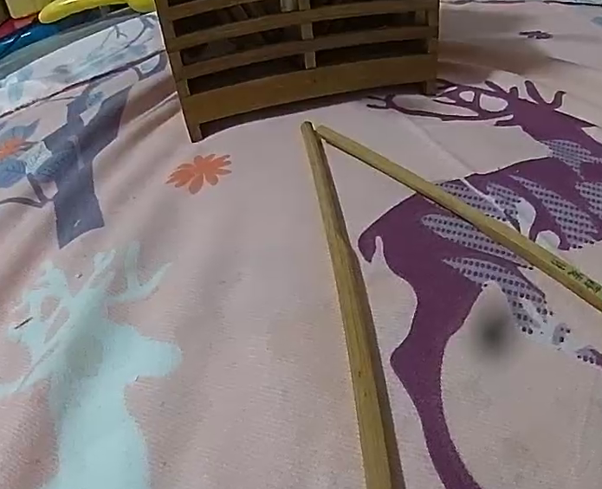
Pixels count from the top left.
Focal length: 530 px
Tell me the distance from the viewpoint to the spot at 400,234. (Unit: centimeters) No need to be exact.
20
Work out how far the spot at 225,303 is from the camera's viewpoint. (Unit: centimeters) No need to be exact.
18
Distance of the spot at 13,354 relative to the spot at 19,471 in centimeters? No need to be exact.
5
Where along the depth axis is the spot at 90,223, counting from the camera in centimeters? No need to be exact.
23
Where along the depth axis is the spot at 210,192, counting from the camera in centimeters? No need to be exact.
23
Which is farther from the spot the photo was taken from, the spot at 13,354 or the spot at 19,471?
spot at 13,354
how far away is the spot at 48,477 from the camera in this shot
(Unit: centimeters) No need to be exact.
13
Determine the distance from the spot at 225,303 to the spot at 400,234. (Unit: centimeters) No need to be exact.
7
